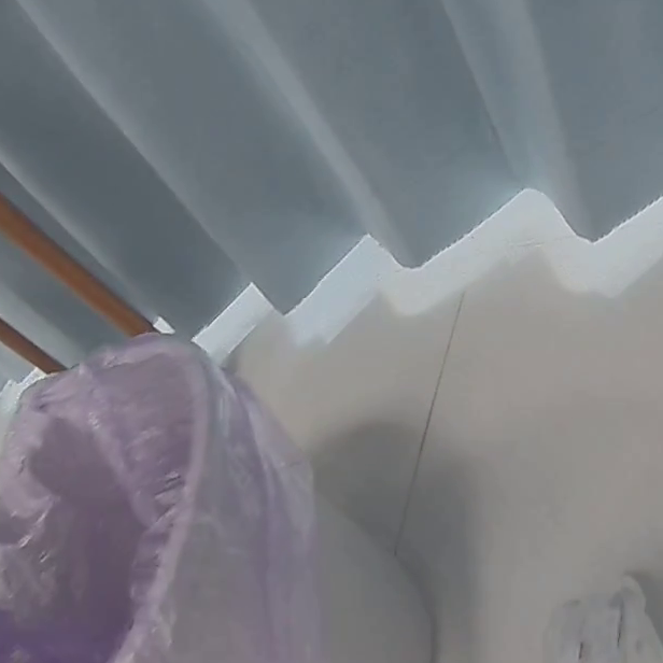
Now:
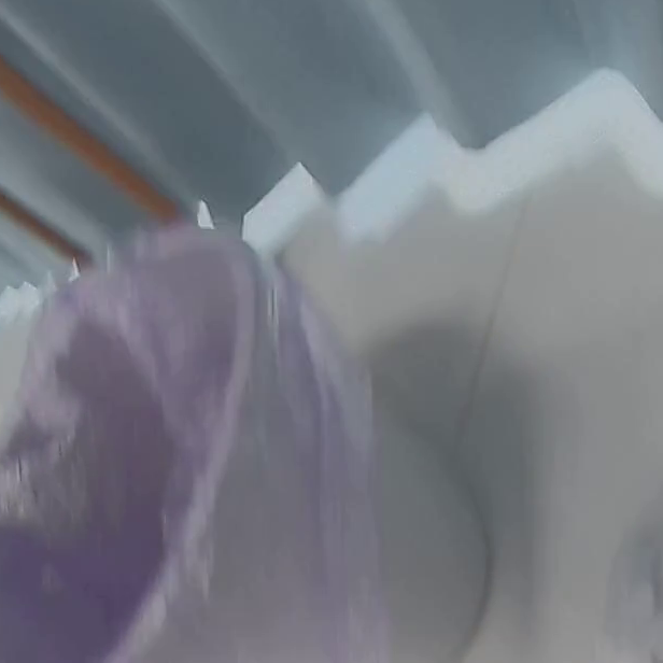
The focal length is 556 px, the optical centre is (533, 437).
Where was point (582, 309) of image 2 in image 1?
[511, 403]
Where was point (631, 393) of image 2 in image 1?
[557, 476]
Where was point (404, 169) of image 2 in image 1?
[347, 281]
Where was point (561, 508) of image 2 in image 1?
[498, 586]
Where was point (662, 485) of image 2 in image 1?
[589, 558]
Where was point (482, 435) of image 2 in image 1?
[424, 523]
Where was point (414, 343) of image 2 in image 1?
[360, 442]
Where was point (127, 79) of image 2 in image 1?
[92, 194]
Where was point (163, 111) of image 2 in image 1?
[124, 225]
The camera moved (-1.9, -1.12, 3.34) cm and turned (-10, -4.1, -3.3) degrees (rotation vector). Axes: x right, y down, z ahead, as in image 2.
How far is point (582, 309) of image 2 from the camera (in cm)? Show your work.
In image 1: (511, 403)
Lens distortion: small
Without the rotation = (511, 403) rotated by (10, 4.1, 3.3) degrees = (556, 303)
Parallax in x = 556 - 582 = -26 px
Pixels from centre = 556 - 533 = 23 px
Depth = (focal length * move right - pixels from centre * move ahead) / parallax = (556 * (-1.9) - 23 * 3.34) / (-26) = (-1056.4 - 76.82) / (-26) = -1133.22 / (-26) = 43.6 cm
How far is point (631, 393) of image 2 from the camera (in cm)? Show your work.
In image 1: (557, 476)
Lens distortion: small
Without the rotation = (557, 476) rotated by (10, 4.1, 3.3) degrees = (598, 381)
Parallax in x = 598 - 631 = -33 px
Pixels from centre = 598 - 533 = 65 px
Depth = (focal length * move right - pixels from centre * move ahead) / parallax = (556 * (-1.9) - 65 * 3.34) / (-33) = (-1056.4 - 217.1) / (-33) = -1273.5 / (-33) = 38.6 cm
